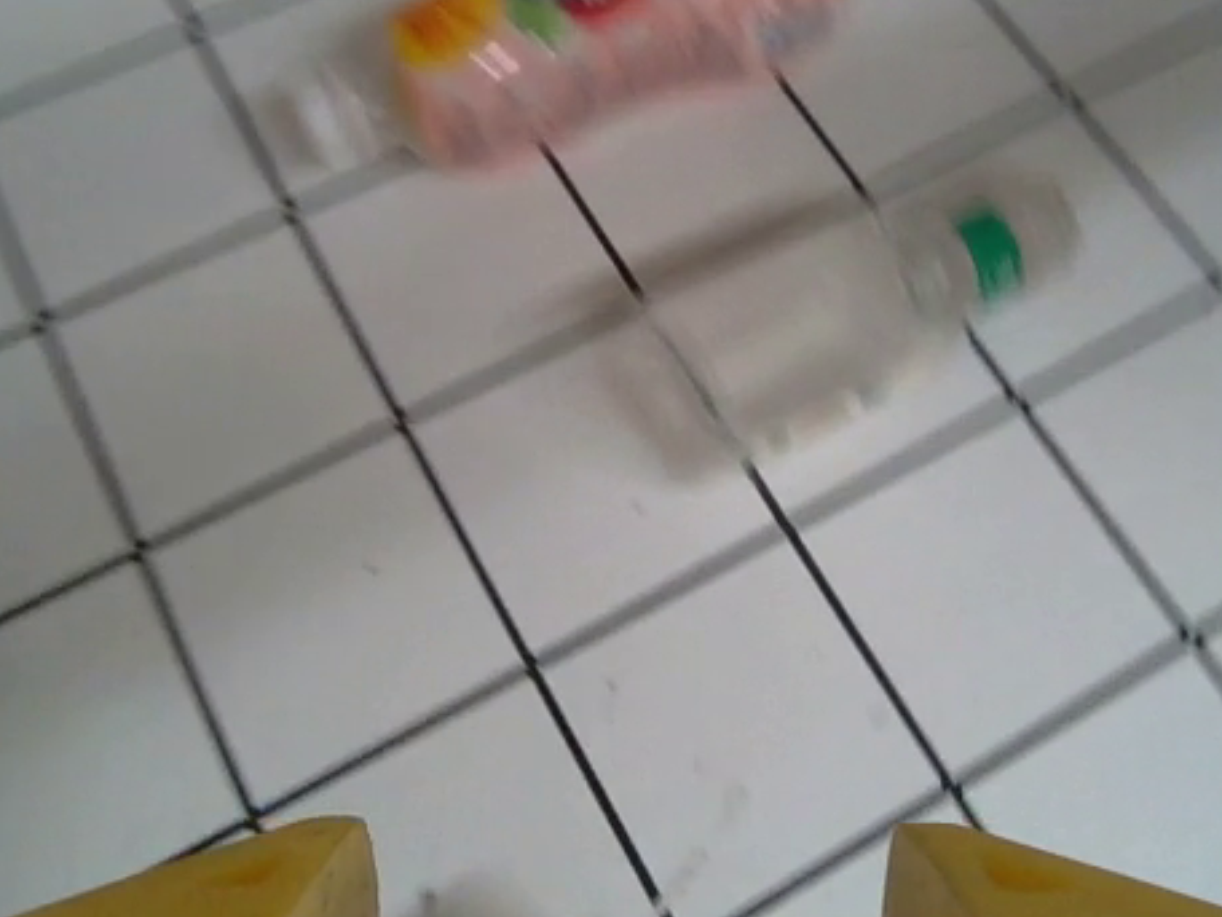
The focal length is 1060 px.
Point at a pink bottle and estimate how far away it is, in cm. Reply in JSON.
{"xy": [545, 38], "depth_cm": 36.1}
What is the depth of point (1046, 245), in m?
0.363
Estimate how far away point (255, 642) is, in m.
0.352
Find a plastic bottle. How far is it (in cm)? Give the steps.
Location: (794, 325)
Opposite edges: (639, 406), (1058, 190)
Apparent size = √((1058 − 639)² + (406 − 190)²) = 471 px
Actual size ≈ 16.4 cm
Distance from the camera = focal length × actual size ÷ apparent size = 1060 × 16.4 ÷ 471 = 36.9 cm
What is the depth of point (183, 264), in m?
0.399
